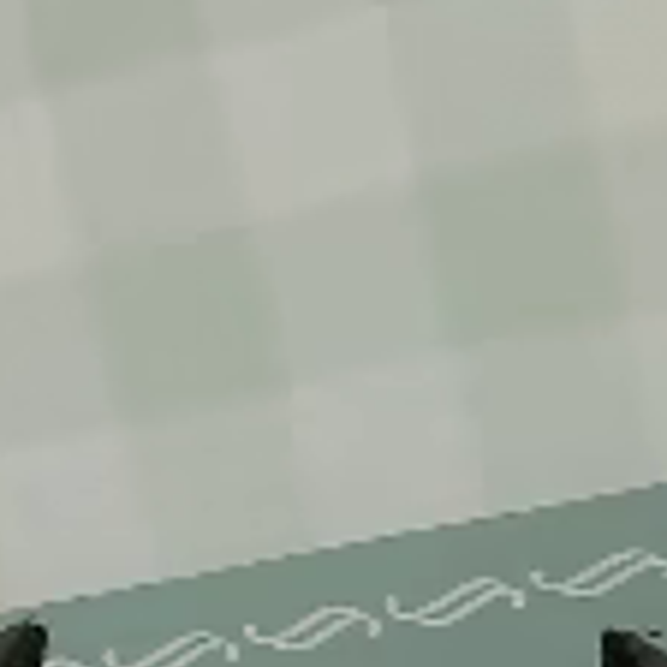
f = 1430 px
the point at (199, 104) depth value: 12.8 inches
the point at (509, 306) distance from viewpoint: 12.7 inches
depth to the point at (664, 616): 12.7 inches
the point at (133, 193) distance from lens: 13.0 inches
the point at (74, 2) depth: 12.8 inches
